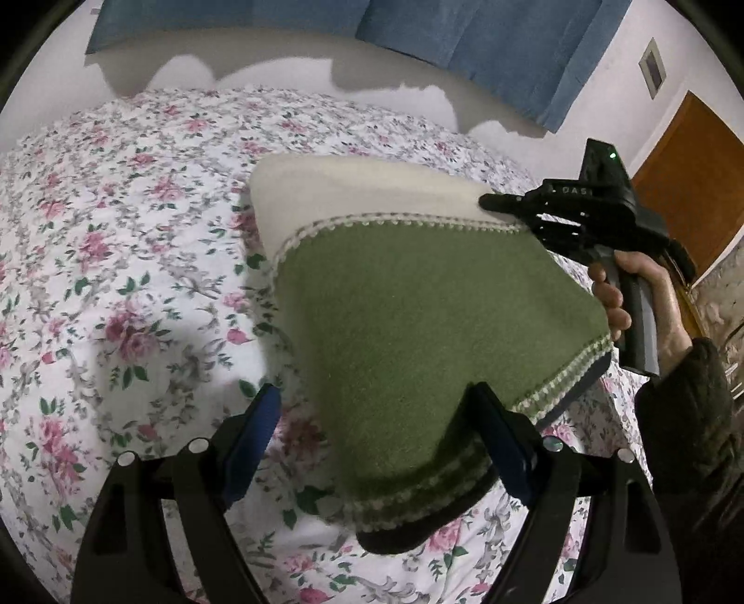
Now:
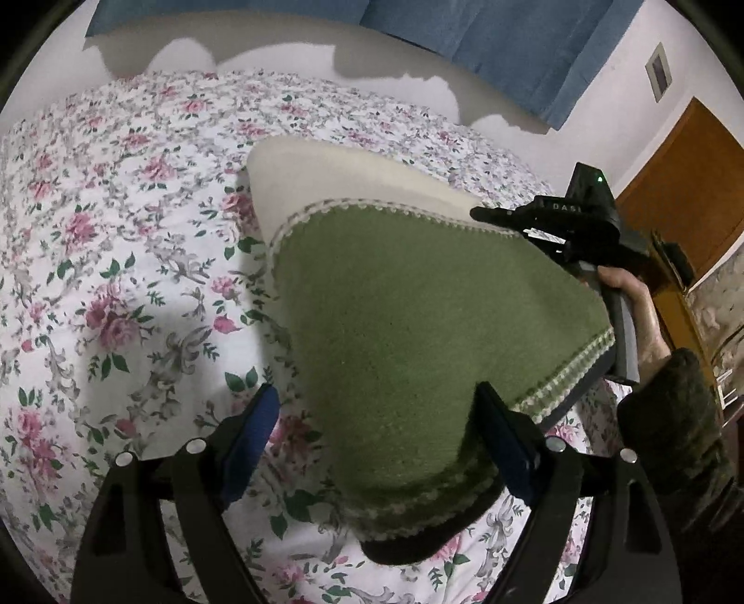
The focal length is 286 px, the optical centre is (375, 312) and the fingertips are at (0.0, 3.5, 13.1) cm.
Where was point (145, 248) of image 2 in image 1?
[159, 266]
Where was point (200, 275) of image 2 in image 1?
[212, 291]
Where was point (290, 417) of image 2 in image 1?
[300, 420]
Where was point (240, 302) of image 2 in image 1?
[251, 316]
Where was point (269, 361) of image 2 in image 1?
[279, 368]
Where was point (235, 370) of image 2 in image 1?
[247, 378]
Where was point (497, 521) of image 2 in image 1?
[494, 516]
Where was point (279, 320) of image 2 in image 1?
[286, 331]
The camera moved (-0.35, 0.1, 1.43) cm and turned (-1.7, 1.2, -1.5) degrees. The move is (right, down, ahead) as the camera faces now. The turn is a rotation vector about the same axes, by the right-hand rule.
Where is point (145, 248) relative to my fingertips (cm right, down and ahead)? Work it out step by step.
Same point in image 1: (159, 266)
Lens distortion: too large to triangulate
Depth by eye ≈ 14.0 cm
Right of the camera ≈ -15.3 cm
Down from the camera ≈ -4.3 cm
Offset = (right, down, depth) − fingertips = (-15.3, -4.3, 14.0) − (0.0, 3.5, 13.1) = (-15.3, -7.8, 0.9) cm
Between the fingers? no
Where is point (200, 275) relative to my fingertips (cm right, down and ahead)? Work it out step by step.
Same point in image 1: (212, 291)
Lens distortion: too large to triangulate
Depth by eye ≈ 14.9 cm
Right of the camera ≈ -10.7 cm
Down from the camera ≈ -2.3 cm
Offset = (right, down, depth) − fingertips = (-10.7, -2.3, 14.9) − (0.0, 3.5, 13.1) = (-10.7, -5.8, 1.8) cm
Between the fingers? no
